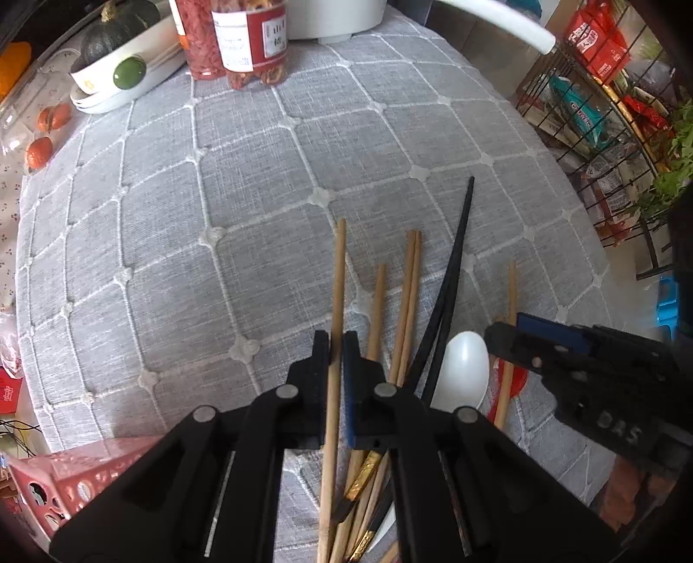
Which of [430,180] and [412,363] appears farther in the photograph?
[430,180]

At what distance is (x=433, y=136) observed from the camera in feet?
0.597

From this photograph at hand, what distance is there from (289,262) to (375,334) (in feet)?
0.205

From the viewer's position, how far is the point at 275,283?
0.479 ft

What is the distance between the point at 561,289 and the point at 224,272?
0.246 metres

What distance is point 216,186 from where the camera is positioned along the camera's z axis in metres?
0.158

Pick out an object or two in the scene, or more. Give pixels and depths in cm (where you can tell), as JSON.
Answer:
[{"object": "grey quilted tablecloth", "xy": [243, 182], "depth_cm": 16.0}, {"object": "black wire rack", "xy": [607, 143]}, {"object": "long pale wooden chopstick", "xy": [339, 277], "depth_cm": 13.8}]

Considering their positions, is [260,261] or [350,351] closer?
[350,351]

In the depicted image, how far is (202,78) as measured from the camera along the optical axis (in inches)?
7.28

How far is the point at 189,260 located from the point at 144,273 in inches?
1.40

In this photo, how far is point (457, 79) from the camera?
20.7 centimetres

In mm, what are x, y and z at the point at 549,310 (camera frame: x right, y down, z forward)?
(162, 29, 152)

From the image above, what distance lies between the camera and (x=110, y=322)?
129 mm

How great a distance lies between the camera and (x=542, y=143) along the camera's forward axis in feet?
0.648

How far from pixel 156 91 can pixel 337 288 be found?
27.5cm

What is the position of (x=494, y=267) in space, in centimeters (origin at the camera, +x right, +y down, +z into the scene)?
(10.9, -0.4, 15.8)

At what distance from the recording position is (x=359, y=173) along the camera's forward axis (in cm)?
16.8

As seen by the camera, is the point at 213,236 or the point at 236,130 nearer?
the point at 213,236
